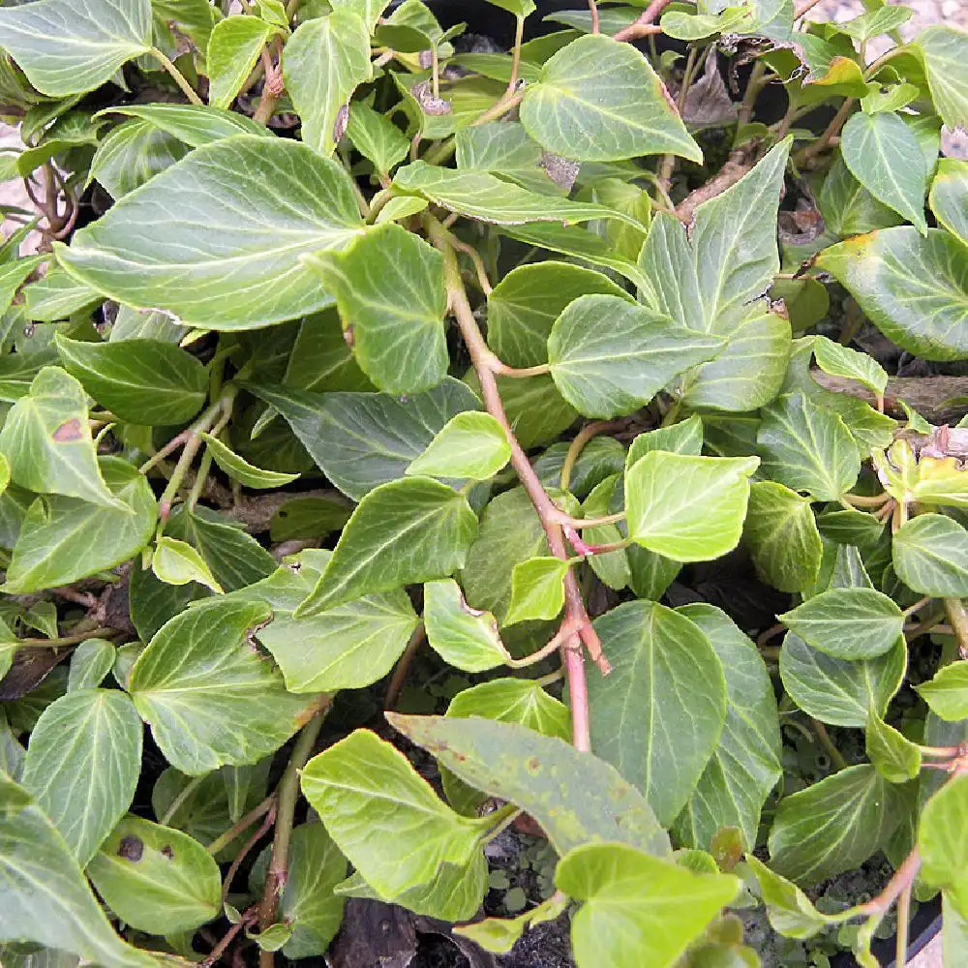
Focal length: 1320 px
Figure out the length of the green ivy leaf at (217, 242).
60 millimetres
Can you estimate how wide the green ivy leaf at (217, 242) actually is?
38 millimetres
